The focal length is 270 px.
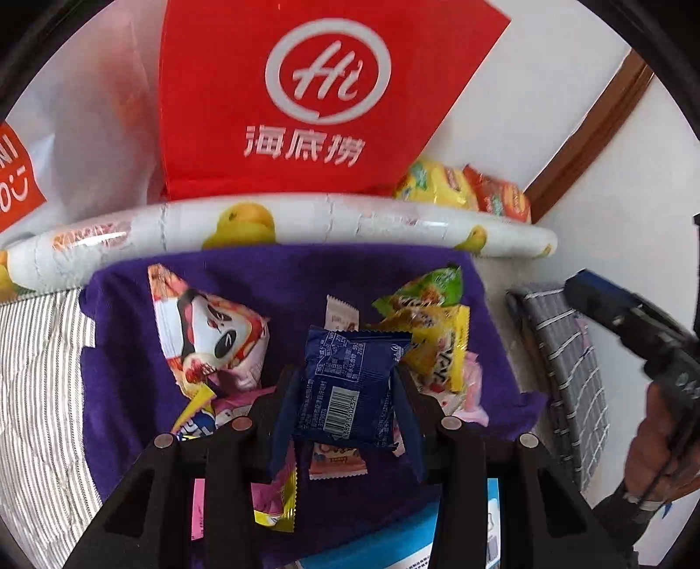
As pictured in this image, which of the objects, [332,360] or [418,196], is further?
[418,196]

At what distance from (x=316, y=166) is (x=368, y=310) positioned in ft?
0.433

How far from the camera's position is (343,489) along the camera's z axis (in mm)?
153

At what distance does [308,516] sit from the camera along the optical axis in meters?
0.137

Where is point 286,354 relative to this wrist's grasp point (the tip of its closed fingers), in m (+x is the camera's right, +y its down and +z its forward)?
(-0.043, 0.002, 0.060)

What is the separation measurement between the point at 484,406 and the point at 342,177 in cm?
24.9

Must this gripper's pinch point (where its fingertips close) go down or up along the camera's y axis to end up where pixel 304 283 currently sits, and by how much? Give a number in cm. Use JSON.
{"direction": "up", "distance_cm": 5.1}

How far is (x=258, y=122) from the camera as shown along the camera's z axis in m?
0.151

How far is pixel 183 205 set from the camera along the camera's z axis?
15.0cm

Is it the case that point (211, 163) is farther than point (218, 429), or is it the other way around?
point (211, 163)

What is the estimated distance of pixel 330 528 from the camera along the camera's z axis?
13.3 centimetres

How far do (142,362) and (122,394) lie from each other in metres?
0.033

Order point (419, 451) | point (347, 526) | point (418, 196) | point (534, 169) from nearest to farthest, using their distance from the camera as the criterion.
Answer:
point (419, 451) < point (347, 526) < point (418, 196) < point (534, 169)

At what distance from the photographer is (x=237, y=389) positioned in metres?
0.133

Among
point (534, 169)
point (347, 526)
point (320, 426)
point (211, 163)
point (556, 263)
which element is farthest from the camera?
point (556, 263)

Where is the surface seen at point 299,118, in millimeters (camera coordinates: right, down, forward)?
(-32, -132, 157)

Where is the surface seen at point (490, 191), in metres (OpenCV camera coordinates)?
(0.247, -0.191, 0.380)

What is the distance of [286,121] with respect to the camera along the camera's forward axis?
0.515ft

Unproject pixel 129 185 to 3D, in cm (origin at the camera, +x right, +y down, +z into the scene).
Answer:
(-17.8, -9.7, 15.1)

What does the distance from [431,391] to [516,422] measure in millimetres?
104

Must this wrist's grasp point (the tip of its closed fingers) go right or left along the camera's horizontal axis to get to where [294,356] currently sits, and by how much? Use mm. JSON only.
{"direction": "left", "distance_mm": 37}

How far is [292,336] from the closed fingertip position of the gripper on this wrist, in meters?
0.080

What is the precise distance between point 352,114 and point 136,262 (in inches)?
7.41

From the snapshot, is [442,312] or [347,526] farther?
[442,312]

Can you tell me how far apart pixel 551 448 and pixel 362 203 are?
15.11 inches

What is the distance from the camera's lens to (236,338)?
12.8 cm

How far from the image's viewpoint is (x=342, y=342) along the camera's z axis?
12.1cm
